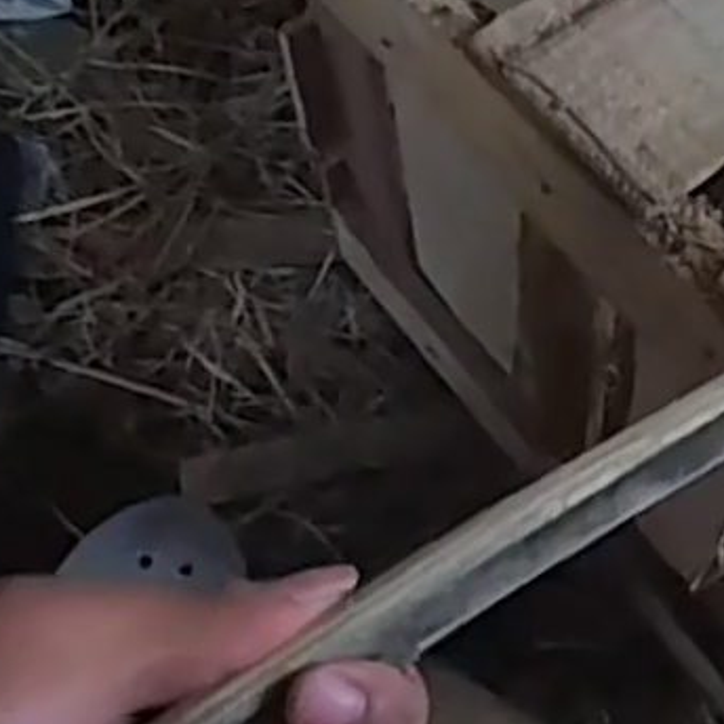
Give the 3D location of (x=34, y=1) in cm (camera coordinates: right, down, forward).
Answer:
(-23.3, -26.2, 96.3)

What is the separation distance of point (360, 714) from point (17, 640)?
61mm

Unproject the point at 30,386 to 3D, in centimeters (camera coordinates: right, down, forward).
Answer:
(-21.8, 1.6, 89.7)

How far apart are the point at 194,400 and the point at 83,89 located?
25.8 centimetres

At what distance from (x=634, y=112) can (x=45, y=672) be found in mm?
267

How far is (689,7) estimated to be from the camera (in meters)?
0.426

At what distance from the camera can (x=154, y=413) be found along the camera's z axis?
33.31 inches

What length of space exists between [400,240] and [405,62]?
231mm

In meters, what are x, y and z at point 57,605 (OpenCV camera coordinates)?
(-0.052, 0.042, 0.232)

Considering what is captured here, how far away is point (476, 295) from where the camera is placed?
0.656 m

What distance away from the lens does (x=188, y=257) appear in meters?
0.886

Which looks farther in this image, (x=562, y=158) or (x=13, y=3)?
(x=13, y=3)

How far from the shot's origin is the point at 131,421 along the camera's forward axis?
0.839 metres

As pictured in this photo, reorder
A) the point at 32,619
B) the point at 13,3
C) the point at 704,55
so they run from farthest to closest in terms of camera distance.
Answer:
the point at 13,3
the point at 704,55
the point at 32,619

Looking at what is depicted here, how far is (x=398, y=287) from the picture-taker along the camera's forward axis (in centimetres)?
74.2

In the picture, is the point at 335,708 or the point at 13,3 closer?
the point at 335,708

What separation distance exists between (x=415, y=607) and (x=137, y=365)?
65.2 centimetres

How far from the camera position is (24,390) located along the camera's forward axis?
895mm

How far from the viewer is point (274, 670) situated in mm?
241

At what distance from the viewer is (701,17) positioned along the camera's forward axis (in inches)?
16.67

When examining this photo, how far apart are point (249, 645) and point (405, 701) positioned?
31 millimetres

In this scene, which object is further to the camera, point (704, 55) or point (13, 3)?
point (13, 3)

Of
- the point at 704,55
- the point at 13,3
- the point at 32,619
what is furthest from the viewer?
the point at 13,3
